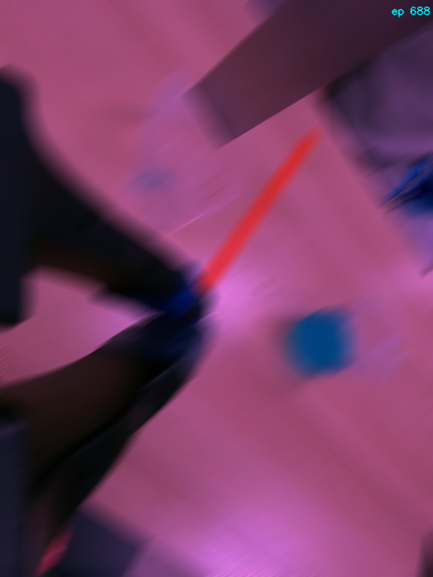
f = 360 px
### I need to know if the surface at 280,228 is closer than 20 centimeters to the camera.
Nope.

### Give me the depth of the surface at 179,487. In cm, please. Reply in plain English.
Its depth is about 32.4 centimeters.

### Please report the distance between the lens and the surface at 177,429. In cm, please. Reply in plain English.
It's roughly 33.1 centimeters from the lens.

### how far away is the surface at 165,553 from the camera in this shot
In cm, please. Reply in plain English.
About 31.3 centimeters from the camera.

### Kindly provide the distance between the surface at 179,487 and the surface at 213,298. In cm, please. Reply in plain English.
Roughly 18.3 centimeters in a straight line.

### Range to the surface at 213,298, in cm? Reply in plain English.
Approximately 37.6 centimeters.

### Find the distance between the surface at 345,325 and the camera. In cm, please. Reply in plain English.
Maybe 37.2 centimeters.

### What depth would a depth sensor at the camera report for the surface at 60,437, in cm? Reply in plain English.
I'd say 5.6 centimeters.

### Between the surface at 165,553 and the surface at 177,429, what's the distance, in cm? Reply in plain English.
That's roughly 10.6 centimeters.

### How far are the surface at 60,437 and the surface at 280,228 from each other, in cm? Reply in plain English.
~42.4 centimeters

